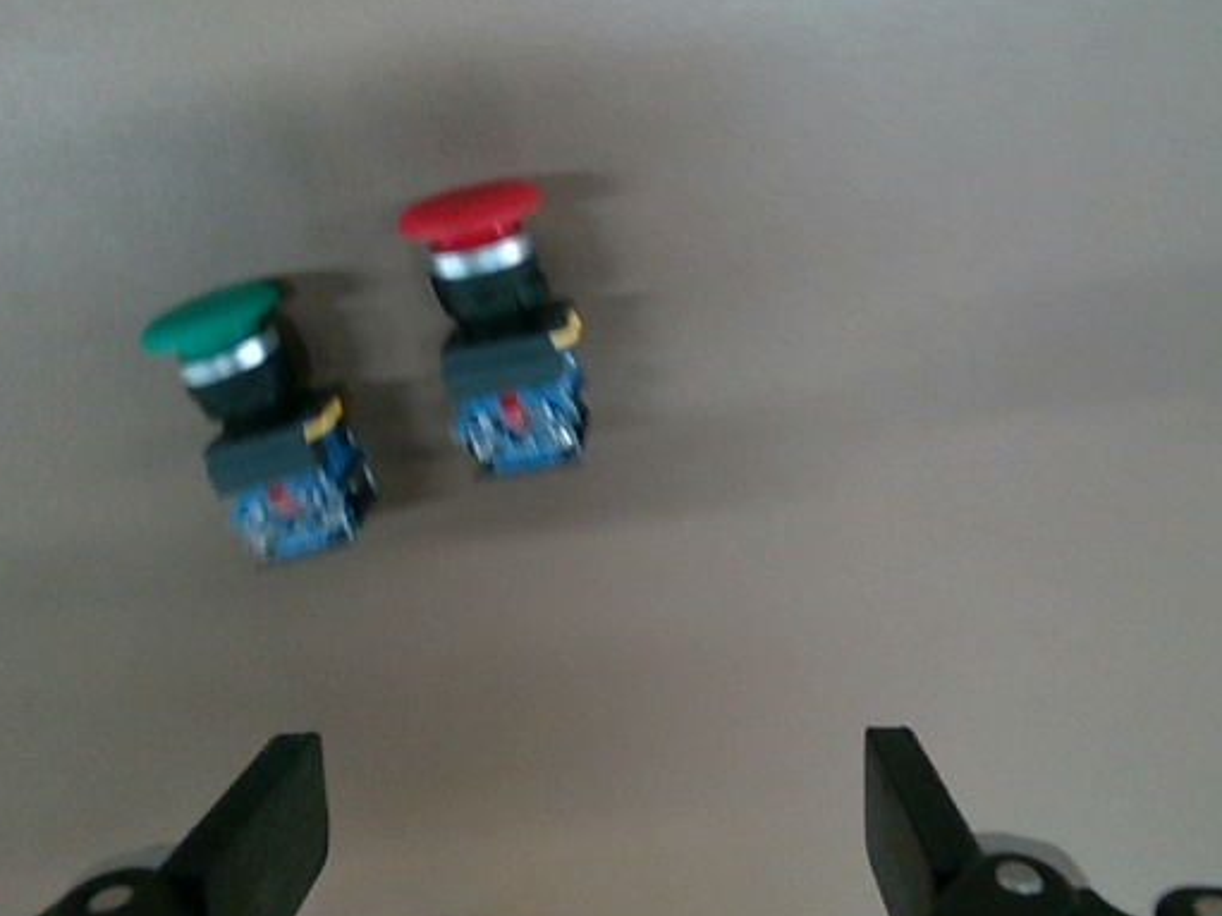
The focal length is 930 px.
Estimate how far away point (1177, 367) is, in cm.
28.3
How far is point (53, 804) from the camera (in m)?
0.353
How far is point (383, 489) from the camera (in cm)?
30.2
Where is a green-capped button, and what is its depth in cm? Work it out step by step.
Location: (216, 321)
Opposite edges: (146, 350), (277, 297)
Size in the image = √((277 − 146)² + (350 − 297)²) = 141 px
Physical size ≈ 3.7 cm
Distance from the camera = focal length × physical size / size in the image = 930 × 3.7 / 141 = 24.4 cm
